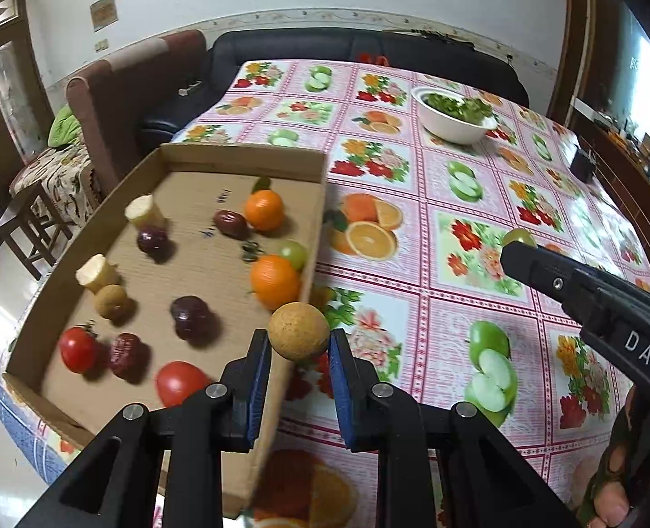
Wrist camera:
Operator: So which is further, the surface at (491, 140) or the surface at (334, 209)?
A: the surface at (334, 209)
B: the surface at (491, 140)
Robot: B
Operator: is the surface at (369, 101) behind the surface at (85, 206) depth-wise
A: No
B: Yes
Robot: A
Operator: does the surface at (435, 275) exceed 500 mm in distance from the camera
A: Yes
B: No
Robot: B
